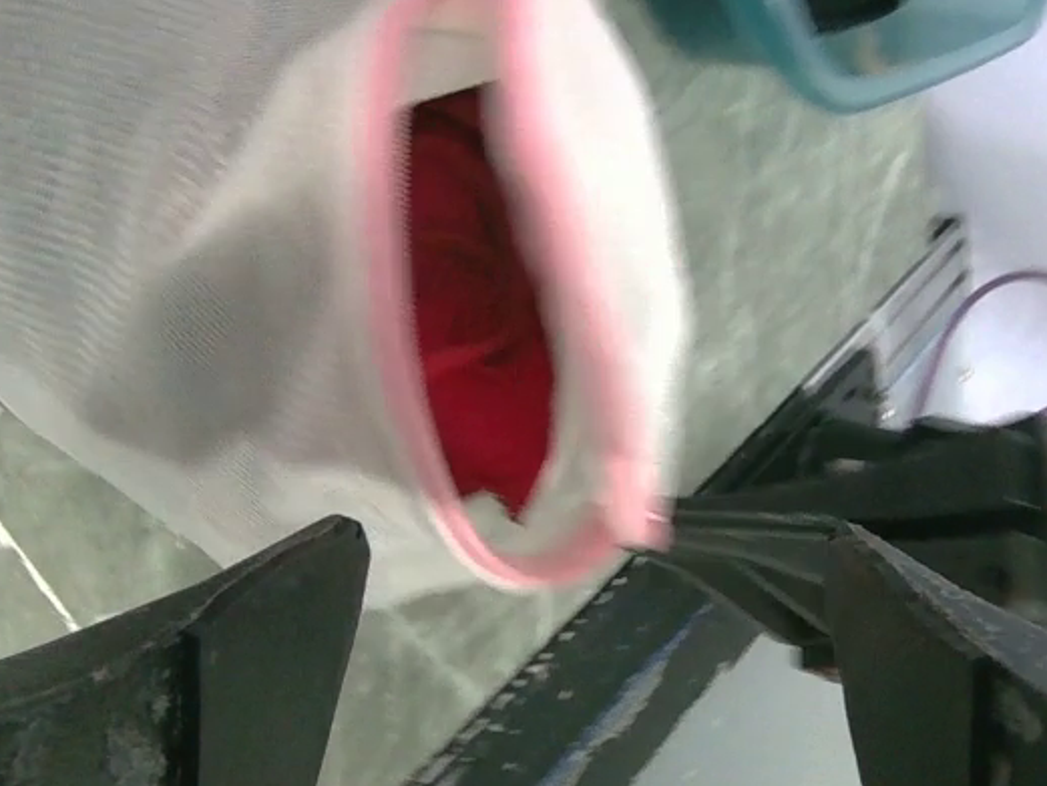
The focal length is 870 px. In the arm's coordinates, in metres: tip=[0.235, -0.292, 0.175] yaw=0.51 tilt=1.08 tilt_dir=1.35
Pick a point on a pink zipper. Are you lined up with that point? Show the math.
Pink zipper: pixel (619, 527)
Going straight down, the gripper lands at: (168, 430)
Offset right in the image ~ 0.066 m
Offset up in the image ~ -0.022 m
Image right, in the arm's axes = (cos(yaw), sin(yaw)) = (cos(0.51), sin(0.51)) = (0.873, 0.488)
Image up, in the arm's axes = (-sin(yaw), cos(yaw)) = (-0.488, 0.873)
Move = offset right * image right + offset up * image up = 0.066 * (0.873, 0.488) + (-0.022) * (-0.488, 0.873) = (0.068, 0.013) m
Target = tip + move = (0.235, -0.292) + (0.068, 0.013) = (0.303, -0.279) m
Length of the move = sqrt(0.068**2 + 0.013**2) = 0.069 m
Lined up (within 0.02 m)? 0.069 >= 0.02, so no
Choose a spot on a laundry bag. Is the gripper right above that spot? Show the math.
Laundry bag: pixel (181, 85)
Going straight down, the gripper lands at: (168, 430)
Offset right in the image ~ -0.036 m
Offset up in the image ~ 0.075 m
Image right, in the arm's axes = (cos(yaw), sin(yaw)) = (cos(0.51), sin(0.51)) = (0.873, 0.488)
Image up, in the arm's axes = (-sin(yaw), cos(yaw)) = (-0.488, 0.873)
Move = offset right * image right + offset up * image up = -0.036 * (0.873, 0.488) + 0.075 * (-0.488, 0.873) = (-0.068, 0.048) m
Target = tip + move = (0.235, -0.292) + (-0.068, 0.048) = (0.167, -0.244) m
Length of the move = sqrt((-0.068)**2 + 0.048**2) = 0.083 m
Lined up (within 0.02 m)? 0.083 >= 0.02, so no
